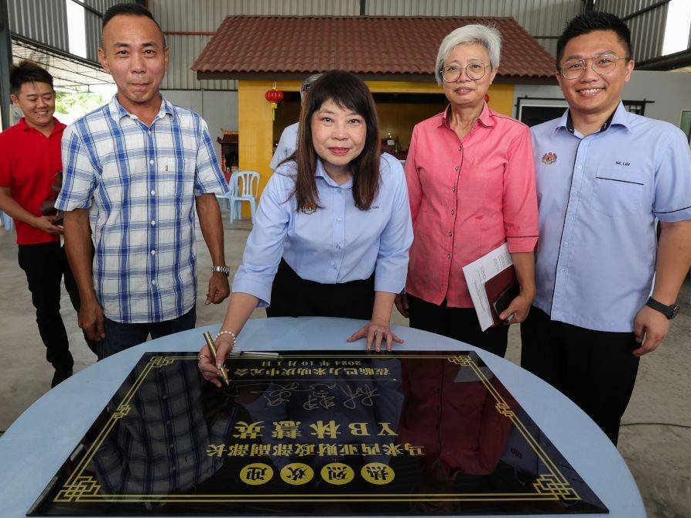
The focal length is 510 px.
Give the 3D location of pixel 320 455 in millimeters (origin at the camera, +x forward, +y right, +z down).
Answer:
(925, -45, 360)

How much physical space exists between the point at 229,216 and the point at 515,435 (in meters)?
8.86

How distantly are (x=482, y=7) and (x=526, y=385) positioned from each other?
571 inches

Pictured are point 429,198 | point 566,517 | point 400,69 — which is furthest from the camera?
point 400,69

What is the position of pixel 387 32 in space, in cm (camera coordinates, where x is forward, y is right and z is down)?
(965, 80, -434)

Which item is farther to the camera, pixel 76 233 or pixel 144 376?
pixel 76 233

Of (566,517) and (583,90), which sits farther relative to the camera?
(583,90)

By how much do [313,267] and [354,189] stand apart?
11.3 inches

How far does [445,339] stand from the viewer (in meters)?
1.50

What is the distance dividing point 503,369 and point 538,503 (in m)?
0.50

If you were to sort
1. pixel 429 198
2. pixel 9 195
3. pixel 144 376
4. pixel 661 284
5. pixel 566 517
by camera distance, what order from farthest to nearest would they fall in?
pixel 9 195 → pixel 429 198 → pixel 661 284 → pixel 144 376 → pixel 566 517

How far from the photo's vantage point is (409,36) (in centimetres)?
944

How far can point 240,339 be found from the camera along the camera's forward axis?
1.47 metres

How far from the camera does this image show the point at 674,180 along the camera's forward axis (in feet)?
4.69

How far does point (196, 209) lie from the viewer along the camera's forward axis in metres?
1.93

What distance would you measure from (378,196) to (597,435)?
0.83 meters

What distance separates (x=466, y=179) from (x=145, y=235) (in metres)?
1.10

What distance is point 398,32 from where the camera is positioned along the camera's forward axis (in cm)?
963

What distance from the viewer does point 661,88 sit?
10.1m

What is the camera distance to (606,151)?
1.51 metres

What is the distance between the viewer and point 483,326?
1592 millimetres

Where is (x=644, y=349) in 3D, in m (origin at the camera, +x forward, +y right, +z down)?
(1.50, 0.89, 0.27)
